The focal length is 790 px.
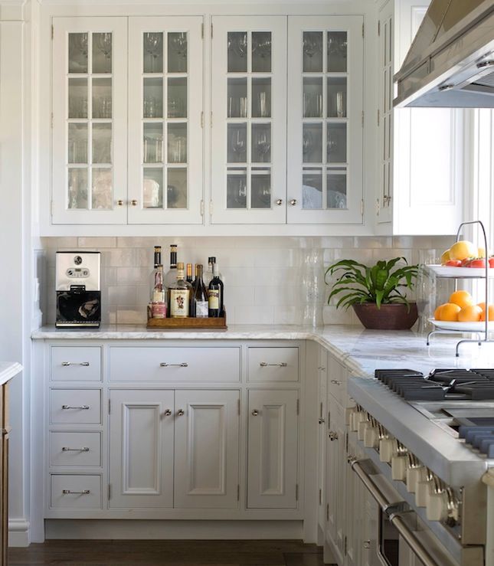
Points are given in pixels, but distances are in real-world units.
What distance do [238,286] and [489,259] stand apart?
5.27ft

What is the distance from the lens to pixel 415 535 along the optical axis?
5.25 feet

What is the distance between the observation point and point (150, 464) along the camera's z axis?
3.71 m

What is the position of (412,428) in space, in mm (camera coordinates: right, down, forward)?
(332, 292, 1595)

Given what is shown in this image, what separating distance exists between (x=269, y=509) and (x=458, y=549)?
8.10ft

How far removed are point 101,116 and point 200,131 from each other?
0.49m

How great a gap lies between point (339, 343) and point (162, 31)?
5.79ft

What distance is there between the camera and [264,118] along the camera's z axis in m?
3.86

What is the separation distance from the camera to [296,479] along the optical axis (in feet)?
12.2

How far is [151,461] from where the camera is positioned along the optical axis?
12.2ft

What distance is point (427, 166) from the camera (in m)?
3.56

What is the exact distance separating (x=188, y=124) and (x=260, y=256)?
80 centimetres

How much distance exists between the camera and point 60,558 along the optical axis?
3.52 metres

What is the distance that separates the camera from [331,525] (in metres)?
3.28

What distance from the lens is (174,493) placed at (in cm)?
371

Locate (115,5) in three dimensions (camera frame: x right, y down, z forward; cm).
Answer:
(-64, -134, 383)

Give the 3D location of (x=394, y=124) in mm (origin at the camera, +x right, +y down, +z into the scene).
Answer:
(656, -703, 3520)

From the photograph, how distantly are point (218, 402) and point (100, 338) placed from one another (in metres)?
0.62
